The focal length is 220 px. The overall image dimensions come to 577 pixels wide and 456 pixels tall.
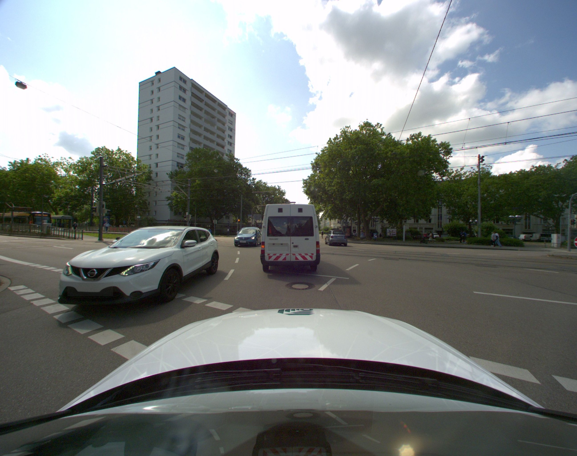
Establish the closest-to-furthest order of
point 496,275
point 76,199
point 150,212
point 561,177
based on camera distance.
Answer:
point 496,275, point 561,177, point 76,199, point 150,212

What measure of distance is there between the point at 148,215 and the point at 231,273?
69.8 meters

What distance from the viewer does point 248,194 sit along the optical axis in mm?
55738

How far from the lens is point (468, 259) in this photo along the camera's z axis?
11.2 m

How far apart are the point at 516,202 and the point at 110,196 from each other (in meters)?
95.1

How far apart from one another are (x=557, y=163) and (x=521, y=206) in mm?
15599

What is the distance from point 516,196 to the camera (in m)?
47.1

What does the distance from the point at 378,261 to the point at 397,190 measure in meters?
29.5

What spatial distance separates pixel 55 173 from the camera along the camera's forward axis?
57016 mm

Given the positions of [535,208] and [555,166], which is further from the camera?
[535,208]

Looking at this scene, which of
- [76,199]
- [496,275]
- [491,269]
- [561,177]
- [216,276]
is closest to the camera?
[216,276]

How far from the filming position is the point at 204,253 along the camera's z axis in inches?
247

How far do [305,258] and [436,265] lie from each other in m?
6.01

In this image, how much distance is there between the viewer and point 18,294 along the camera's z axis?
487 centimetres

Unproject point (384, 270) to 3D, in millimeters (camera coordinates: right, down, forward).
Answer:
(3326, 1571, 7796)

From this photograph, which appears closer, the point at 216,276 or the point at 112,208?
the point at 216,276

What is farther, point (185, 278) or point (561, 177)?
point (561, 177)

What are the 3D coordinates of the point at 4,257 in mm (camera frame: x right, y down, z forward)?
(-14249, 1503, 10662)

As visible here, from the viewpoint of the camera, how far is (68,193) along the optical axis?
164 feet

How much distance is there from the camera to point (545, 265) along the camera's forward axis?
9.50 m

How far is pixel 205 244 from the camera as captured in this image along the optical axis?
6.36 metres

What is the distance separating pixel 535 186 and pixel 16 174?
12478 centimetres

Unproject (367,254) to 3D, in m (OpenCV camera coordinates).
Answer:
(4.47, 1.61, 12.82)
